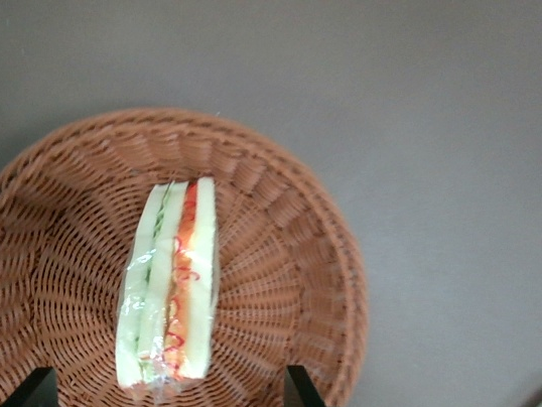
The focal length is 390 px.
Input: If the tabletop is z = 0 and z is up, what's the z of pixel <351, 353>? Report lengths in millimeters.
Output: 52 mm
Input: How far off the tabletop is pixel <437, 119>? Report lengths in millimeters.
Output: 0 mm
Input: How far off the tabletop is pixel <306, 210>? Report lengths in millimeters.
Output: 39 mm
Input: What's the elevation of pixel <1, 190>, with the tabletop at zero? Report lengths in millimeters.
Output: 62 mm
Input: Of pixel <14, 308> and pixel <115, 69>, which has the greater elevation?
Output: pixel <14, 308>
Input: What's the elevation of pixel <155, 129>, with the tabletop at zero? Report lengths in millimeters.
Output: 55 mm
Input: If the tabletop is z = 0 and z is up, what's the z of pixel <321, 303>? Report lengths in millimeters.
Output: 27 mm
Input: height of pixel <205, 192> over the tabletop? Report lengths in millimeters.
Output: 39 mm
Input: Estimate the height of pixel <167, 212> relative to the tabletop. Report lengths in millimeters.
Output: 47 mm
